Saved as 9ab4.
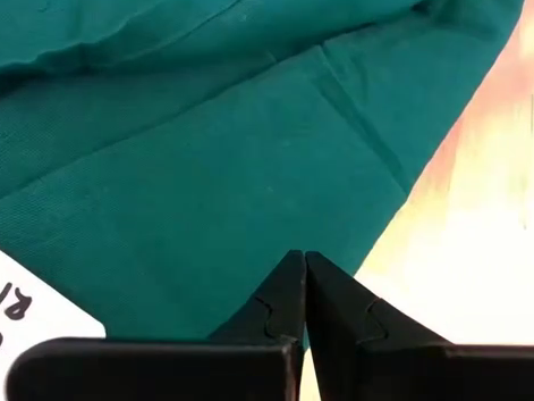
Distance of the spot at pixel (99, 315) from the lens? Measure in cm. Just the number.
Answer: 10.6
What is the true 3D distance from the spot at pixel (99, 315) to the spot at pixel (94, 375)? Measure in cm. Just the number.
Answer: 7.9
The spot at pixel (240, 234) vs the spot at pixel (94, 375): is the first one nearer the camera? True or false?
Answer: false
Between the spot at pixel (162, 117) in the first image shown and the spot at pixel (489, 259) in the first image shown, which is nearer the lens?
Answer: spot at pixel (162, 117) in the first image shown
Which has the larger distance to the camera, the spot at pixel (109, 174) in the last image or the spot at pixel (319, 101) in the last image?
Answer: spot at pixel (319, 101) in the last image
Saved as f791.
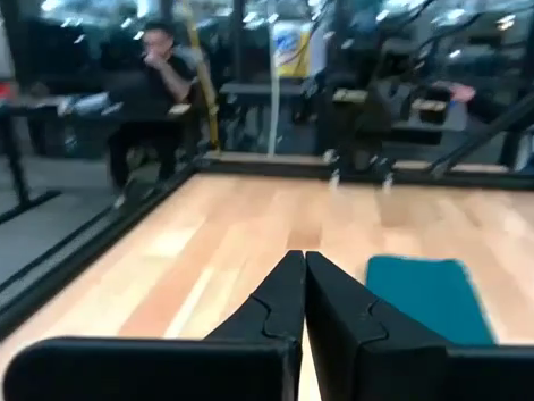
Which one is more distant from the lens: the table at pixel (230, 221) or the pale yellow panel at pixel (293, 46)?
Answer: pale yellow panel
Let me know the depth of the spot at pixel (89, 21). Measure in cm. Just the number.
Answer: 273.2
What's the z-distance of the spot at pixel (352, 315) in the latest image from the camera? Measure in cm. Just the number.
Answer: 6.7
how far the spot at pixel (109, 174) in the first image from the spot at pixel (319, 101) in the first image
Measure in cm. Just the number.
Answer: 10.0
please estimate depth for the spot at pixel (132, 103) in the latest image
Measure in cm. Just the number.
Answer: 245.0
